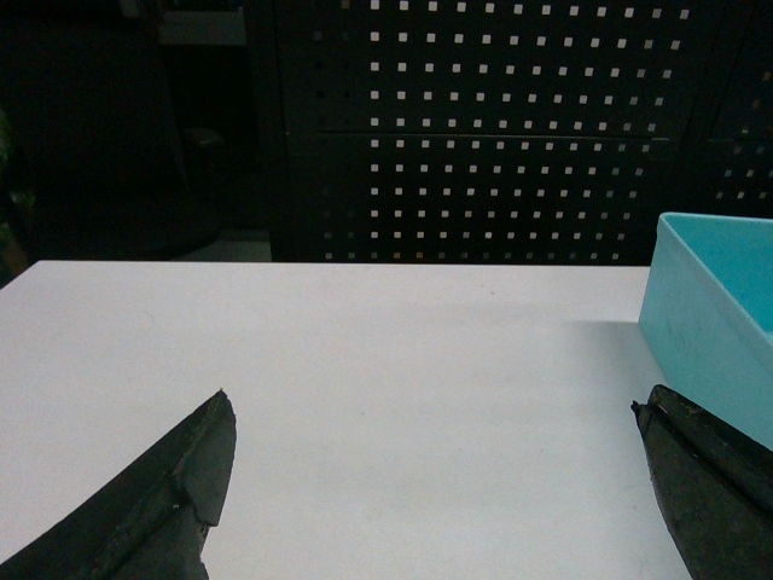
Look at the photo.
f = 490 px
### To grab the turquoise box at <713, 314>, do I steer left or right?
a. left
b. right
b

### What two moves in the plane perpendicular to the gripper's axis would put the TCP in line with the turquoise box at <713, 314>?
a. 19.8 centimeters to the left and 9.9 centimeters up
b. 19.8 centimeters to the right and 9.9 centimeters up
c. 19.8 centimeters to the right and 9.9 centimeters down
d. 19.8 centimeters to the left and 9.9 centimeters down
c

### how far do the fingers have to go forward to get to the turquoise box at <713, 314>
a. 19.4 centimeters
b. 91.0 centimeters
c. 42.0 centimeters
a

